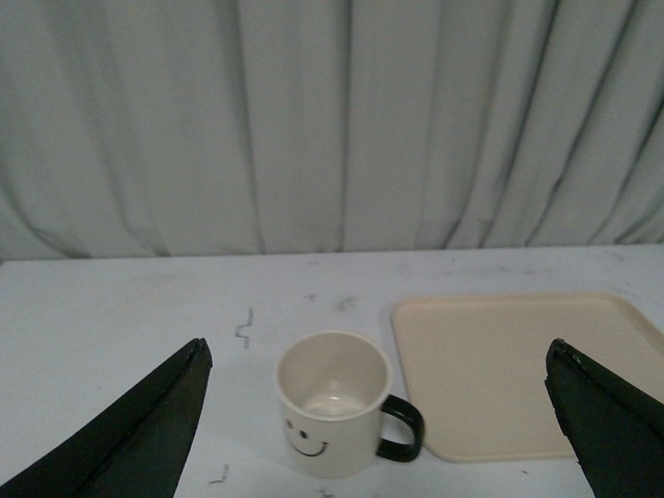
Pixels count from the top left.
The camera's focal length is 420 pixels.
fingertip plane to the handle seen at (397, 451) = 13.4 centimetres
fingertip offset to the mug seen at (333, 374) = 0.7 centimetres left, 22.6 centimetres down and 20.8 centimetres forward
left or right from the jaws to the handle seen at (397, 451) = right
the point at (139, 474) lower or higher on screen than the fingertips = lower
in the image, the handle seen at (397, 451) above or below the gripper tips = below
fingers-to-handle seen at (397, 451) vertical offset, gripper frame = 23.8 centimetres down
